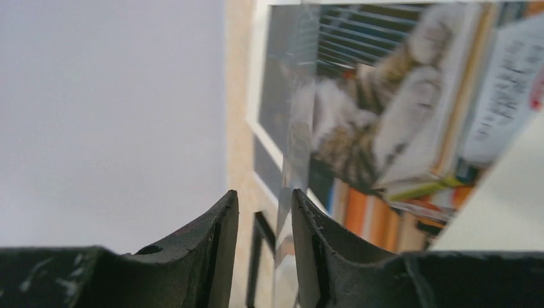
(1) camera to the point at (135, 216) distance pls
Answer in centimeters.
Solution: About 69.2 cm
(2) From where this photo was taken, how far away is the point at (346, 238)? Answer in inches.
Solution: About 3.2 in
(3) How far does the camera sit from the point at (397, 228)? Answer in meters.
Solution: About 0.219 m
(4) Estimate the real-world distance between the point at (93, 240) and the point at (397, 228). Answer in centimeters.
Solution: About 71.9 cm
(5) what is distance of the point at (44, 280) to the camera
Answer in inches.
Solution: About 1.2 in
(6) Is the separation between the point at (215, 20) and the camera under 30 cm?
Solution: No
